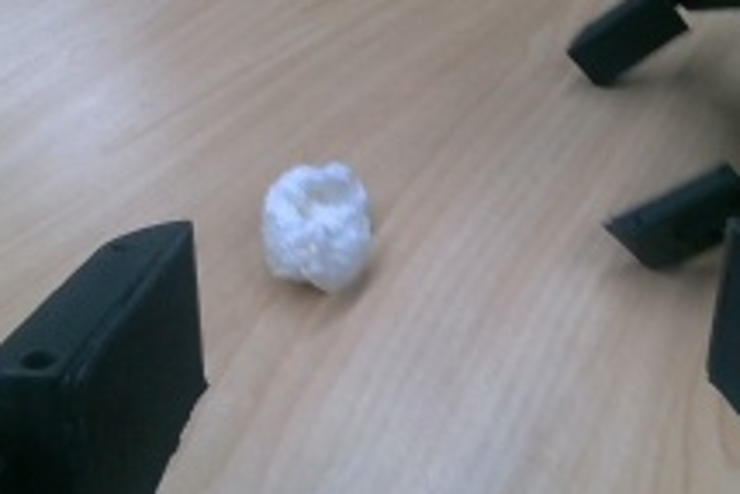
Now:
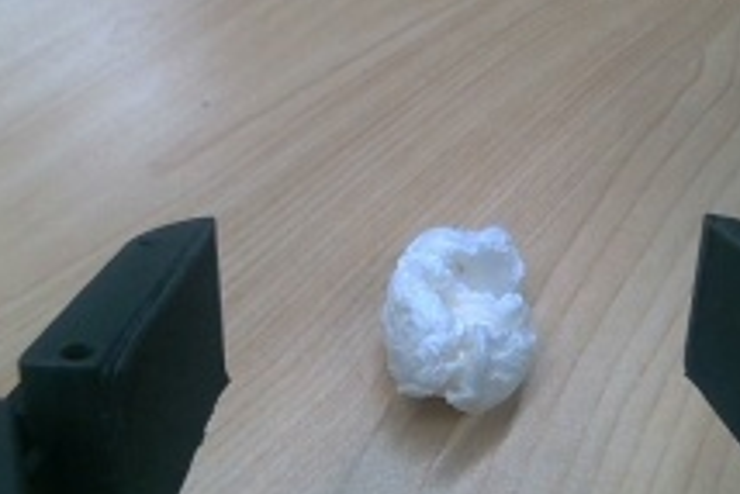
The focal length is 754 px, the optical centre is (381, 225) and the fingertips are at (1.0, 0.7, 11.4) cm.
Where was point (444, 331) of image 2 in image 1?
[298, 229]
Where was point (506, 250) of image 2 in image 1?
[346, 178]
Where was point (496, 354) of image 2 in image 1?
[334, 243]
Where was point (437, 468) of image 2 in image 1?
[305, 328]
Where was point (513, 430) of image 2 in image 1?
[360, 302]
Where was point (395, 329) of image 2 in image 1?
[267, 232]
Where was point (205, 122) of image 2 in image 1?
[142, 116]
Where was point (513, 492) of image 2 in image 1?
[358, 337]
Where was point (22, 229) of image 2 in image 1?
[6, 198]
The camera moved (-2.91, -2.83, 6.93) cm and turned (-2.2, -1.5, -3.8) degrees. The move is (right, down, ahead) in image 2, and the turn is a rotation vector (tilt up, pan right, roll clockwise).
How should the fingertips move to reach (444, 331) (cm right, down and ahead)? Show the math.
In image 1: (298, 229)
Lens distortion: small
Corrected for the turn = (298, 229) rotated by (2.2, 1.5, 3.8) degrees = (319, 195)
Disparity in y = 195 - 331 = -136 px
Pixels from centre = 195 - 225 = -30 px
Depth = (focal length * move down - pixels from centre * move ahead) / disparity = (754 * (-2.83) - (-30) * 6.93) / (-136) = (-2133.82 - (-207.9)) / (-136) = -1925.92 / (-136) = 14.2 cm
Right of the camera = (x - centre x) * depth / focal length = (444 - 381) * 14.2 / 754 = 1.2 cm
Down from the camera = (y - centre y) * depth / focal length = (331 - 225) * 14.2 / 754 = 2.0 cm
Offset = (right, down, depth) - fingertips = (1.2, 2.0, 14.2) - (1.0, 0.7, 11.4) = (0.2, 1.3, 2.8) cm
If I closed now, would that point be between the fingertips? no
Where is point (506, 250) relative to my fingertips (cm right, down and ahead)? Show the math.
In image 1: (346, 178)
Lens distortion: small
Corrected for the turn = (346, 178) rotated by (2.2, 1.5, 3.8) degrees = (370, 147)
Disparity in x = 370 - 506 = -136 px
Pixels from centre = 370 - 381 = -11 px
Depth = (focal length * move right - pixels from centre * move ahead) / disparity = (754 * (-2.91) - (-11) * 6.93) / (-136) = (-2194.14 - (-76.23)) / (-136) = -2117.91 / (-136) = 15.6 cm
Right of the camera = (x - centre x) * depth / focal length = (506 - 381) * 15.6 / 754 = 2.6 cm
Down from the camera = (y - centre y) * depth / focal length = (250 - 225) * 15.6 / 754 = 0.5 cm
Offset = (right, down, depth) - fingertips = (2.6, 0.5, 15.6) - (1.0, 0.7, 11.4) = (1.6, -0.2, 4.2) cm
If I closed now, would that point be between the fingertips? no
